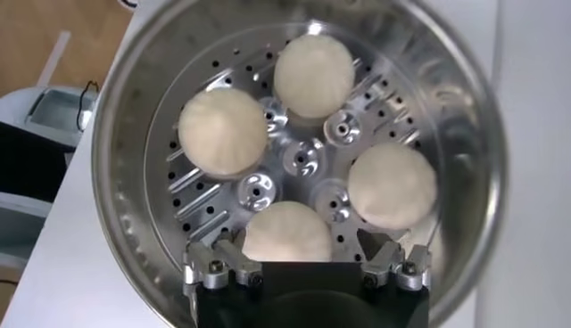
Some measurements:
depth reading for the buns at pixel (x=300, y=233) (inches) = 9.5
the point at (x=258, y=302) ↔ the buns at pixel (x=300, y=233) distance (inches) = 4.4
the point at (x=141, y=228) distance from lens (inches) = 8.9
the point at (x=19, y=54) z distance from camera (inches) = 48.1
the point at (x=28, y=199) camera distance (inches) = 33.6
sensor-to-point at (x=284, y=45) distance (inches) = 11.7
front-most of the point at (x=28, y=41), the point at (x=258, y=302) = point at (x=258, y=302)
